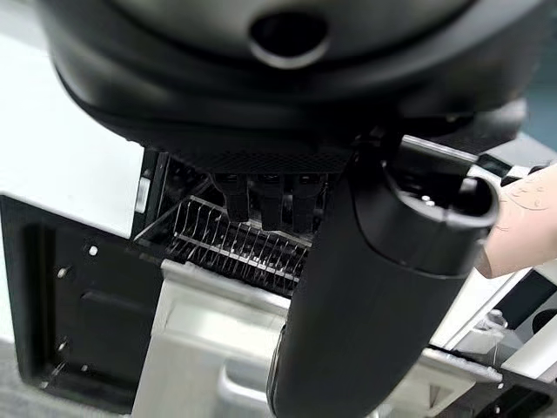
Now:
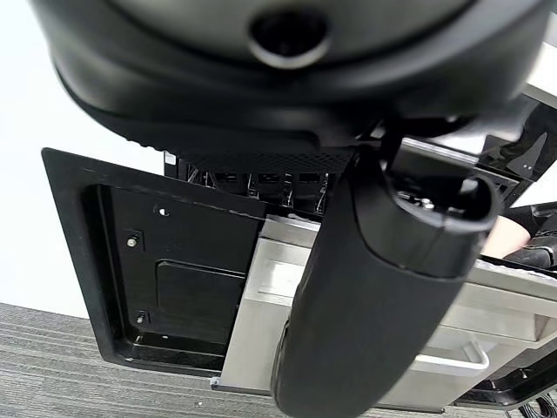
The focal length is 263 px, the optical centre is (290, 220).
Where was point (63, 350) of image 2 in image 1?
out of view
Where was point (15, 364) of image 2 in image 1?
out of view
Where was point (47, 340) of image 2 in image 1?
out of view
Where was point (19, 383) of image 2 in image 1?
out of view
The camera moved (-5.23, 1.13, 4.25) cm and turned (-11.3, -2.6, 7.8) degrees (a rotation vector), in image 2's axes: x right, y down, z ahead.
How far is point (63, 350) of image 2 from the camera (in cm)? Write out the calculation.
In image 1: out of view, so can't triangulate
Depth ≈ 63.7 cm
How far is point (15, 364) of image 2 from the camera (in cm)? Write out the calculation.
In image 1: out of view, so can't triangulate
Depth ≈ 58.4 cm
